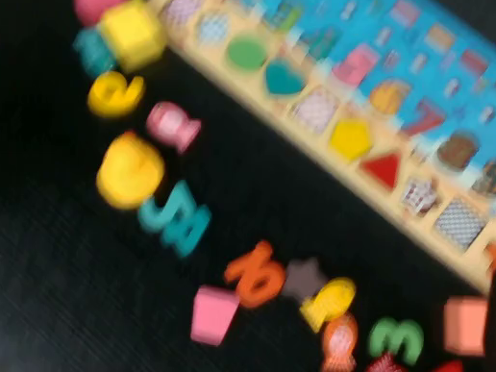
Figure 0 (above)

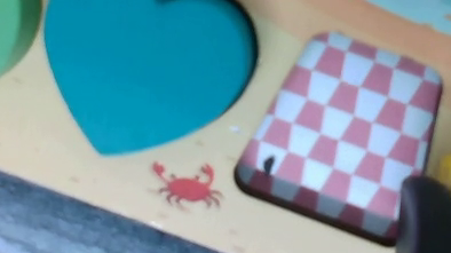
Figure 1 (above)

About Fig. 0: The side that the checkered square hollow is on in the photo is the right.
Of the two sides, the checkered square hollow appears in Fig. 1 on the right.
